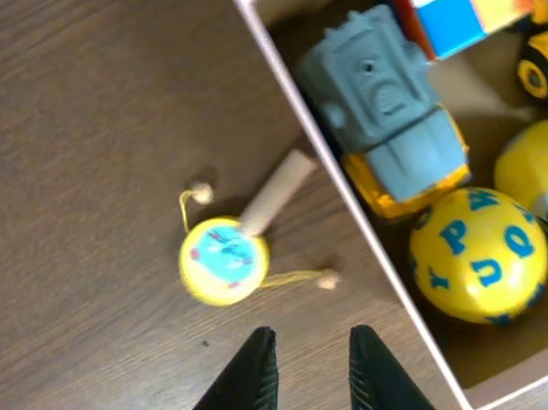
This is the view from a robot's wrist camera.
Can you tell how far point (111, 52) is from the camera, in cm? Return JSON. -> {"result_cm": 25.5}
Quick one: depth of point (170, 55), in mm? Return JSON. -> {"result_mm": 254}
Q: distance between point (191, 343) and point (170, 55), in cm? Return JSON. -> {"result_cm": 17.4}
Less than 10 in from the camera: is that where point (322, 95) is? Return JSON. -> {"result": true}
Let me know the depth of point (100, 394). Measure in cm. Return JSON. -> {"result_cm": 29.9}
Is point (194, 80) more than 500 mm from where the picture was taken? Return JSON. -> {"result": false}
